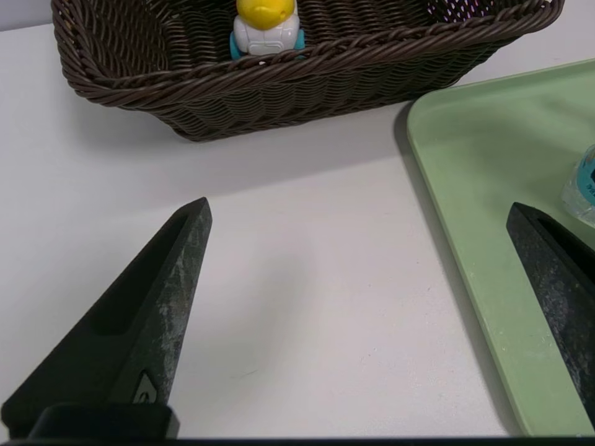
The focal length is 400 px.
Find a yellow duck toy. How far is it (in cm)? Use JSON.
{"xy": [268, 33], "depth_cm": 29.0}
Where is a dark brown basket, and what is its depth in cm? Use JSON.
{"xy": [147, 62], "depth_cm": 29.5}
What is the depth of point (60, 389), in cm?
6.2
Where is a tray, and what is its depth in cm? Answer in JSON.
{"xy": [502, 132], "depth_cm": 31.2}
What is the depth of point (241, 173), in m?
0.303
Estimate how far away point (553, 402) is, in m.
0.236
